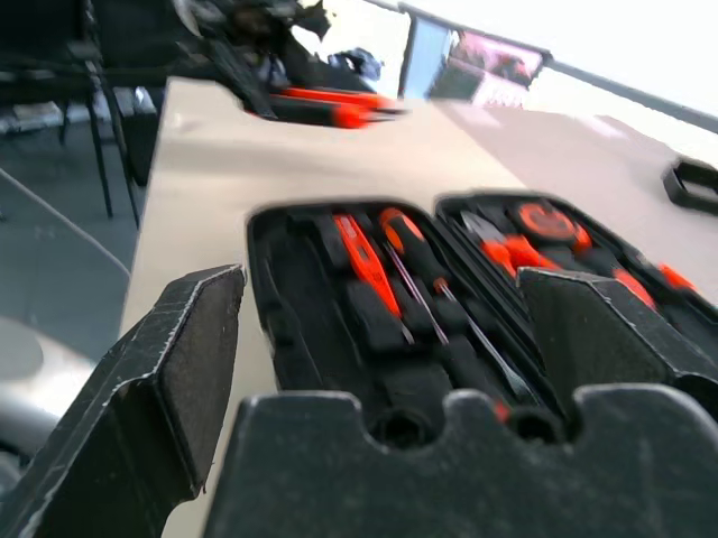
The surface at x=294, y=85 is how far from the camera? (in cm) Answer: 33.0 centimetres.
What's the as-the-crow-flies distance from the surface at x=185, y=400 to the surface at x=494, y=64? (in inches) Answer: 49.4 inches.
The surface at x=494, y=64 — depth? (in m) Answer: 1.129 metres.
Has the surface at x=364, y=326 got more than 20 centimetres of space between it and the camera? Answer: Yes.
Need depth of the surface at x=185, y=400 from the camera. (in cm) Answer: 6.4 centimetres.
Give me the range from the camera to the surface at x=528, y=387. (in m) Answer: 0.240 metres.
